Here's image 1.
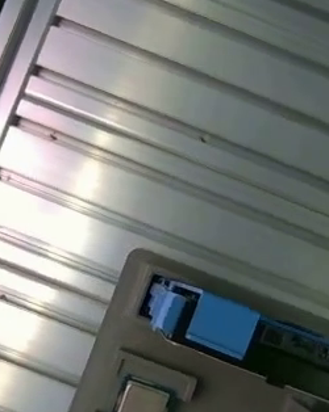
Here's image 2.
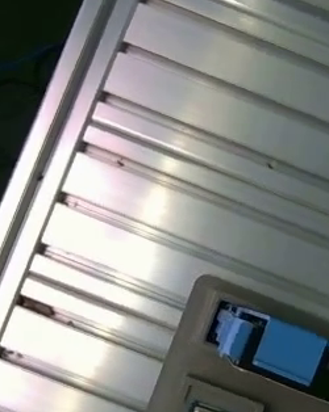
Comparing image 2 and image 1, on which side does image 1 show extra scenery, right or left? right
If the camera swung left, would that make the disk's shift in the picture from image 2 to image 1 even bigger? no
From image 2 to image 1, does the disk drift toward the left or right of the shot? left
